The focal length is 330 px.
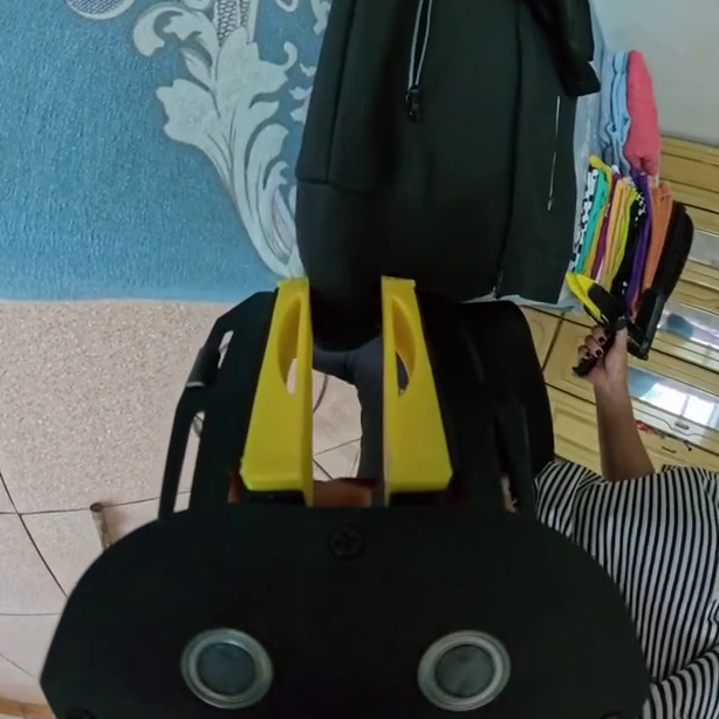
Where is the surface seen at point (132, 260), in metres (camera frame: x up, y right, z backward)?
(0.040, -0.101, -0.119)

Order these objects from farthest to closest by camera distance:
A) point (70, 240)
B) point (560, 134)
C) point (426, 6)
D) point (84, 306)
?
point (84, 306) > point (560, 134) > point (426, 6) > point (70, 240)

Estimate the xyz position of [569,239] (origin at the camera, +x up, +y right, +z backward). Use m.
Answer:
(0.204, 0.396, -0.509)

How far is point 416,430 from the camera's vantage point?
0.251ft

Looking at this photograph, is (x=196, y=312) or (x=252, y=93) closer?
(x=252, y=93)

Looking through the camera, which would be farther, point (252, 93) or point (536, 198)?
point (536, 198)

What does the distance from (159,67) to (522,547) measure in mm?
194

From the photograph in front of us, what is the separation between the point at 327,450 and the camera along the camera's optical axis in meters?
1.273

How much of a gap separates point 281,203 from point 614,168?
1.062 m

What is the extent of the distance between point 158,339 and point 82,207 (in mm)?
685

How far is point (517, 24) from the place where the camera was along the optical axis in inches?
8.83

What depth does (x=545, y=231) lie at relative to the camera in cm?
41.5

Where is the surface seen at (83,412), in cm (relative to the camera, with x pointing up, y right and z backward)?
(-15.8, -63.5, -60.4)

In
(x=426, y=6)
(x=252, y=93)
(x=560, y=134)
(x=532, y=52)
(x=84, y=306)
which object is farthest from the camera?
(x=84, y=306)

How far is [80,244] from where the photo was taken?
9.8 cm

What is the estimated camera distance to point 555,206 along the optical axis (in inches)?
17.89

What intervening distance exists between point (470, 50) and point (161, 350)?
2.640 feet

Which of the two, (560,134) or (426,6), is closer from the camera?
(426,6)

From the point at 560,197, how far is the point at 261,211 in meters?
0.544

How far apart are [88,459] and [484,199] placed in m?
0.984

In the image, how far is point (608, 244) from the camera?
71.6 cm

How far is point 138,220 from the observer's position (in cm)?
11.1

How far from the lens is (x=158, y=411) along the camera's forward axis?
2.475 ft
